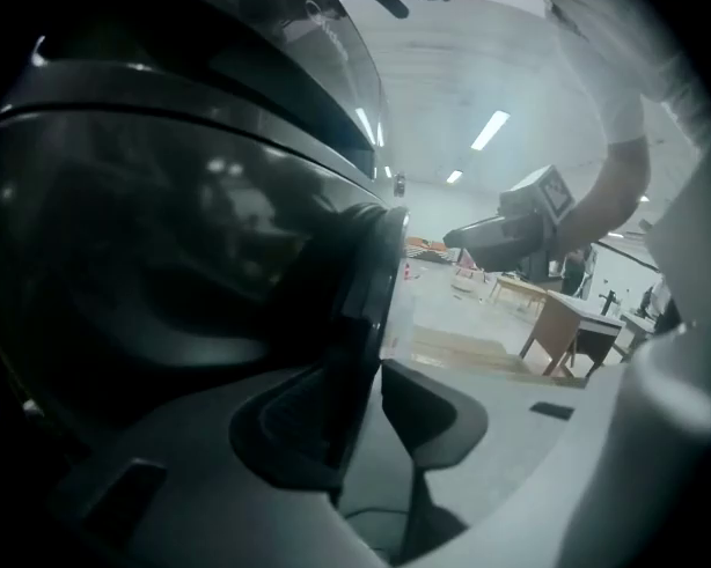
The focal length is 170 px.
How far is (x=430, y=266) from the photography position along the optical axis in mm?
4990

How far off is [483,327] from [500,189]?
5436 millimetres

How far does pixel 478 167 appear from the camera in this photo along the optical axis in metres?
3.381

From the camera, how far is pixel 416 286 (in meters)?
3.178

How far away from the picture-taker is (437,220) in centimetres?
557.8

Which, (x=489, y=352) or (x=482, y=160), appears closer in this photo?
(x=489, y=352)

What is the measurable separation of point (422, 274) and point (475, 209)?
3.594 metres

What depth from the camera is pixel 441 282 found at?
3.593m

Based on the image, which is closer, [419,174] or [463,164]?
[463,164]

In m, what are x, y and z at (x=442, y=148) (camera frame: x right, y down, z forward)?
(1.982, -3.050, 3.037)

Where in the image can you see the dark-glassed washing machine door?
[162, 251]

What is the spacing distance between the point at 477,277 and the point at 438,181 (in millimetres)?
3588

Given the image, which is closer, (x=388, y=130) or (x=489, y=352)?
(x=489, y=352)

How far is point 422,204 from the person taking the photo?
5547 millimetres

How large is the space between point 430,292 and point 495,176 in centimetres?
407.5

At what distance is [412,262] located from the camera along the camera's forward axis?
530.8cm

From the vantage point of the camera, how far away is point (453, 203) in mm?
5208

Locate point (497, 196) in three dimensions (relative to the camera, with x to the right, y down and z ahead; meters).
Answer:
(4.939, -3.013, 4.600)
